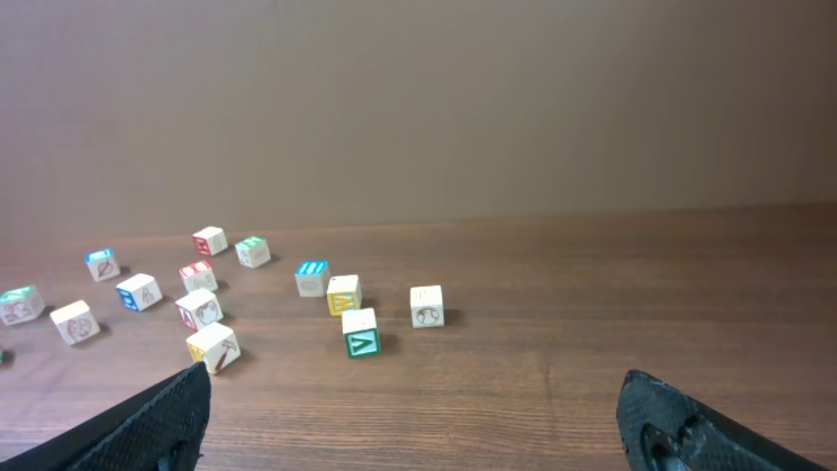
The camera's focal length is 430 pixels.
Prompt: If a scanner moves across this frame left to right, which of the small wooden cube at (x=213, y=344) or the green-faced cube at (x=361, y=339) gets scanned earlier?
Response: the small wooden cube

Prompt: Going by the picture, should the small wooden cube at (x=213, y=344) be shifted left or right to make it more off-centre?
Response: left

